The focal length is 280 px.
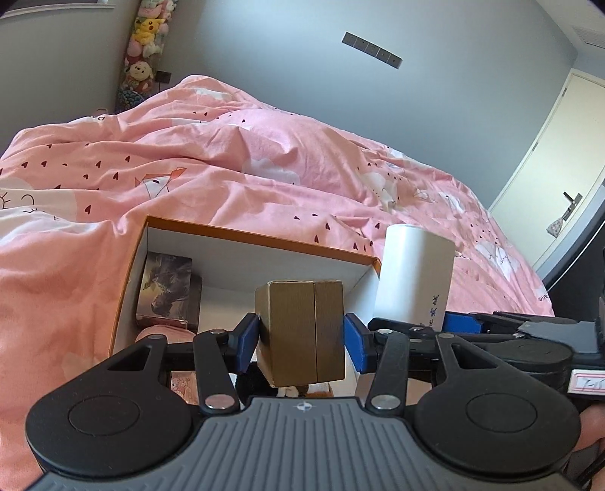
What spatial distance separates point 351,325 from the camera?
130 mm

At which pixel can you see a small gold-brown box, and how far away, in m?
[300, 332], 0.139 m

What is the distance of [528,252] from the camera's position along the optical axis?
1781 mm

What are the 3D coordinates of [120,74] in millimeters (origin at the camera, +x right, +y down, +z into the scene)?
(-1251, -1223, 1328)

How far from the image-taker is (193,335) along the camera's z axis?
271 mm

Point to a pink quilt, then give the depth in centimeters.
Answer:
(264, 158), 62.2 centimeters

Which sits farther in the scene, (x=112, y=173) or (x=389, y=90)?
(x=389, y=90)

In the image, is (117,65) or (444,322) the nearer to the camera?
(444,322)

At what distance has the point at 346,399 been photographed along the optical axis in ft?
0.208

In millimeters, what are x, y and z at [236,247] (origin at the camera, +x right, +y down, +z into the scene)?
(-78, -7, 322)

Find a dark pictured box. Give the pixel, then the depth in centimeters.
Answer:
(168, 291), 28.1 centimeters

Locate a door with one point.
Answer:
(560, 170)

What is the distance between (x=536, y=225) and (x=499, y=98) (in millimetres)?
1084

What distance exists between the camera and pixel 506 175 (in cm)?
206.9

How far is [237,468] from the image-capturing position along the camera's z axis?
0.132 feet

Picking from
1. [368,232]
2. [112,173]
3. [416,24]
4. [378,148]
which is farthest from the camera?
[416,24]

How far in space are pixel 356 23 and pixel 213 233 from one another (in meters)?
1.911

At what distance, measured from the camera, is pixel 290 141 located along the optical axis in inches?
24.61

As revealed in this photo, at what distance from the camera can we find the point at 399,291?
18.8 cm

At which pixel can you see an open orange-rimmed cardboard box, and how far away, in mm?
(261,241), 321 mm

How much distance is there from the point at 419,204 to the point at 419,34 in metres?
1.491

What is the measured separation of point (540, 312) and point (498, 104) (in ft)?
6.242
